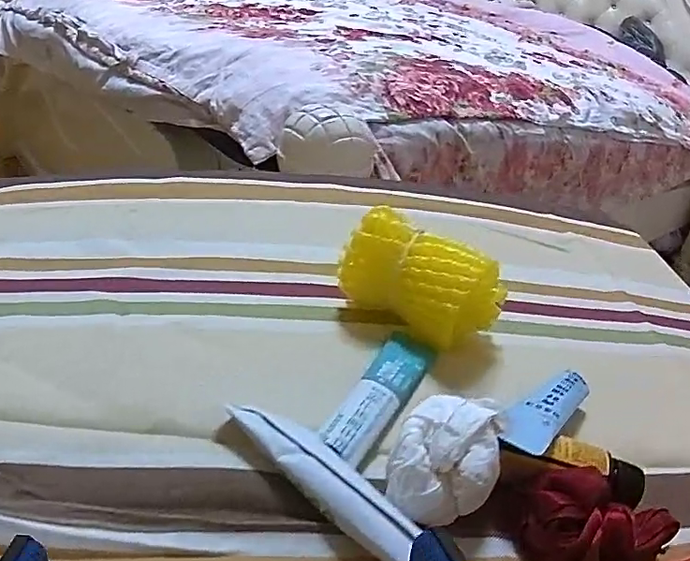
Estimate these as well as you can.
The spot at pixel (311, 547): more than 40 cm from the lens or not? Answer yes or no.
No
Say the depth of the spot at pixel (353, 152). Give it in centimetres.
The depth is 52.1 cm.
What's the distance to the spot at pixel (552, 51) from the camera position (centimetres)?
Around 153.6 cm.
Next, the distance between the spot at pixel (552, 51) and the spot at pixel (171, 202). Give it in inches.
I'd say 60.3 in.
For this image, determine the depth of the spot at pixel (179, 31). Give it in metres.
Estimated at 0.821 m.
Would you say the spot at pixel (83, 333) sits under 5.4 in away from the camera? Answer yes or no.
No
